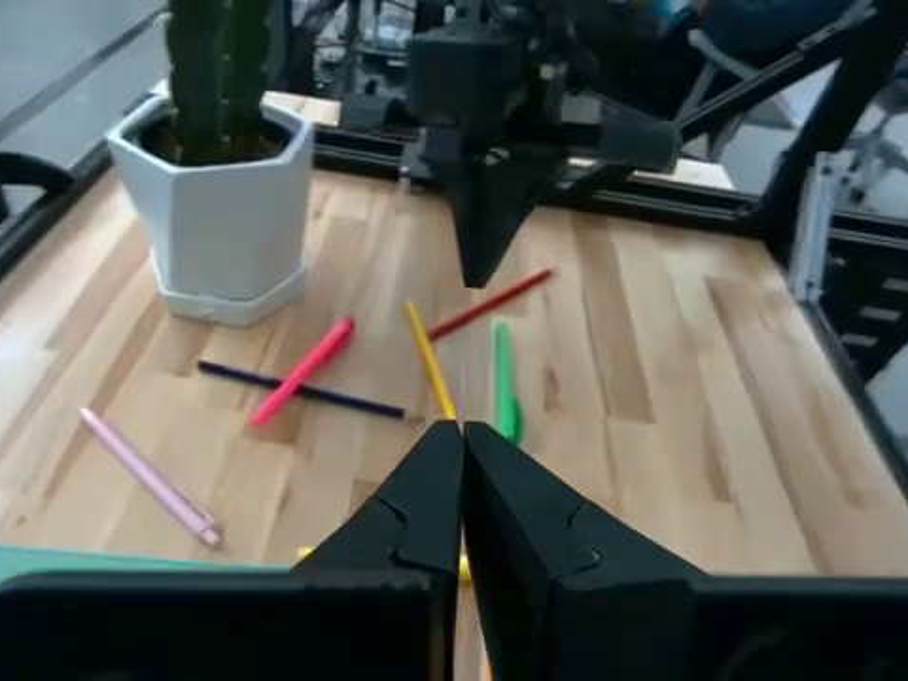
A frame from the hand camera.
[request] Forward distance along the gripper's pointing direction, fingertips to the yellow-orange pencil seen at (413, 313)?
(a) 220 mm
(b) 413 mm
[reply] b
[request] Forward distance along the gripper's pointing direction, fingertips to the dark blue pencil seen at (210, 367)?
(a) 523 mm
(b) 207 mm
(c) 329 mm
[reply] c
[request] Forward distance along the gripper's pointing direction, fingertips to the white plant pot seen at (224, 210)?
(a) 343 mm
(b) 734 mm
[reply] a
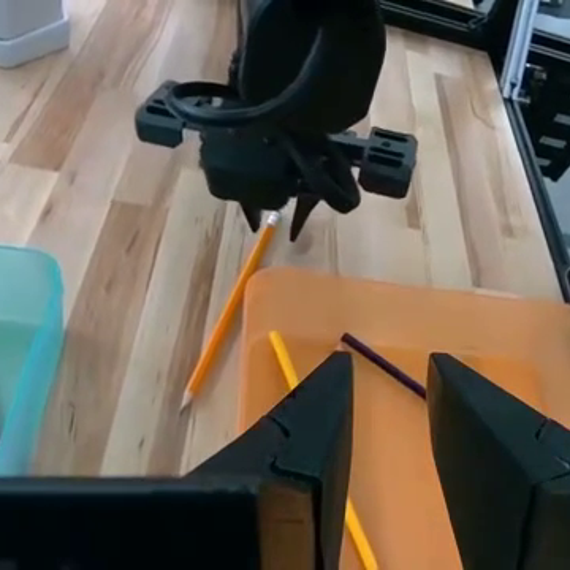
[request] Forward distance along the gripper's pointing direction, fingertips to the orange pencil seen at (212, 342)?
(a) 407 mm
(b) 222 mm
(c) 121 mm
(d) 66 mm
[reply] b
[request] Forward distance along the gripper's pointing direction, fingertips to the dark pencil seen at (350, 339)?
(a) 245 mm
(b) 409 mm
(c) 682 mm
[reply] a
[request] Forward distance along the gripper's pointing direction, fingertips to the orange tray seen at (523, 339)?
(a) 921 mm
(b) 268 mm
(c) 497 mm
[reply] b
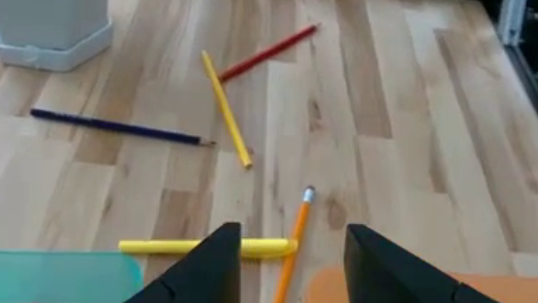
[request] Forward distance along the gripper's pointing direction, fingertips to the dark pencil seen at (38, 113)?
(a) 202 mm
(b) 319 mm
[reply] b
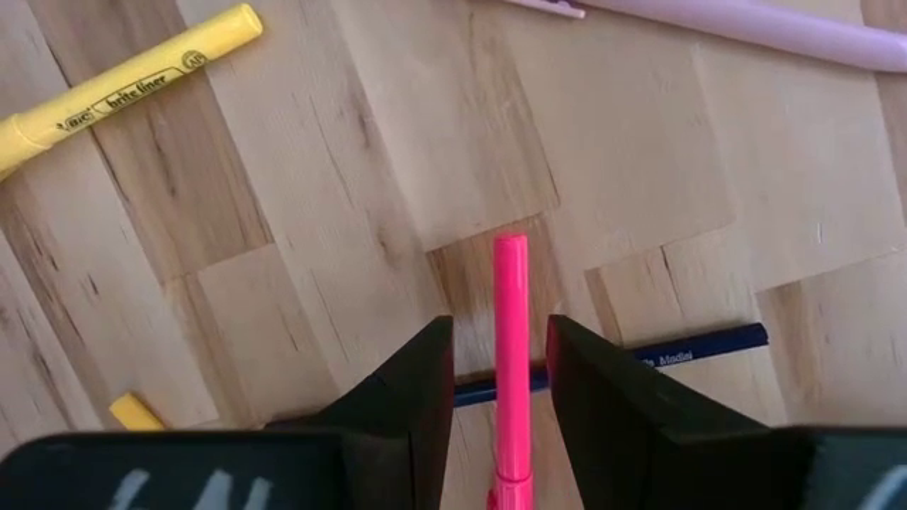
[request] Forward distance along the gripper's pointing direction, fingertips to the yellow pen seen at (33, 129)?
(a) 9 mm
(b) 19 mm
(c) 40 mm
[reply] c
